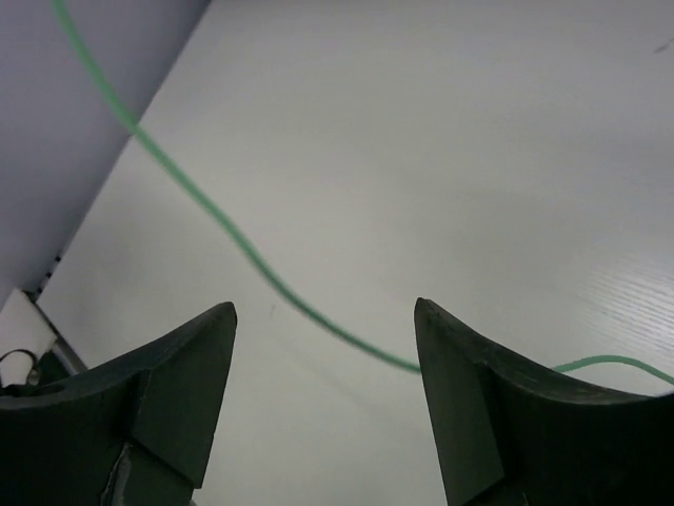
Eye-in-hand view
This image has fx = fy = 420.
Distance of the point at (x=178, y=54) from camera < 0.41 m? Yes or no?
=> No.
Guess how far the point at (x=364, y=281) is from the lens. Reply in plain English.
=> The depth at the point at (x=364, y=281) is 0.357 m.
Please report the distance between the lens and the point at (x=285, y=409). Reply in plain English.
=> From where the picture was taken, the point at (x=285, y=409) is about 0.355 m away.
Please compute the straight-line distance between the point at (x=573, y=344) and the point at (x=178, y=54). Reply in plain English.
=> Between the point at (x=573, y=344) and the point at (x=178, y=54), the distance is 0.742 m.
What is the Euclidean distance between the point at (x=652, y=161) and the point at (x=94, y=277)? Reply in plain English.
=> Straight-line distance, the point at (x=652, y=161) to the point at (x=94, y=277): 0.635 m.
